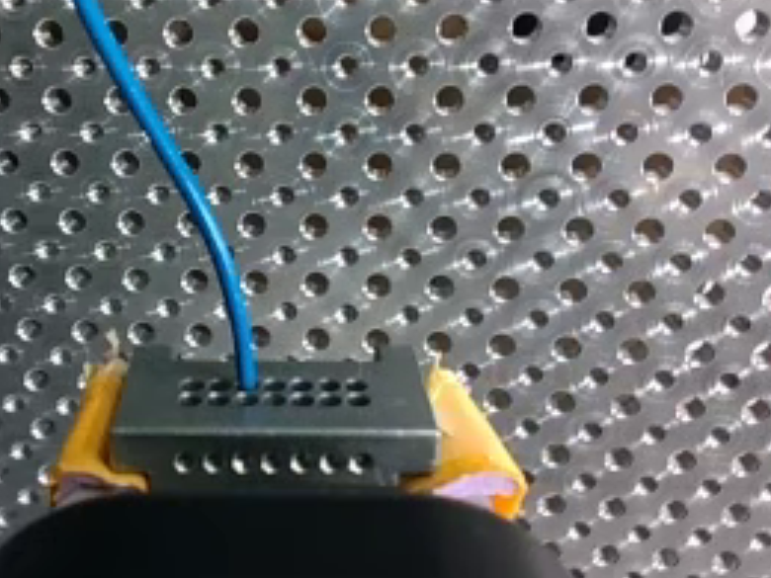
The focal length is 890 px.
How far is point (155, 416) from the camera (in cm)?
11.5
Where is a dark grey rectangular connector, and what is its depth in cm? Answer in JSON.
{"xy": [333, 425], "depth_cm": 11.2}
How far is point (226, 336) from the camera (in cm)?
30.2
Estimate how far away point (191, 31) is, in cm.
26.9
